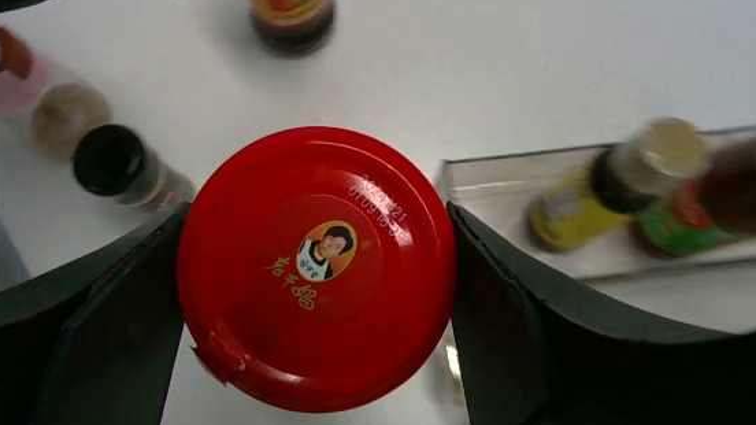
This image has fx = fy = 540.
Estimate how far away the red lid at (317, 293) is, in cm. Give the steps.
Real size ~ 6.4 cm
Edges: (317, 128), (317, 411)
Apparent size = 411 - 128 = 283 px
Depth = focal length * real size / apparent size = 540 * 6.4 / 283 = 12.2 cm
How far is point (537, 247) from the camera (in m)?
0.366
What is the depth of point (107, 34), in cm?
43.1
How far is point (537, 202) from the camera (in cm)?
35.0
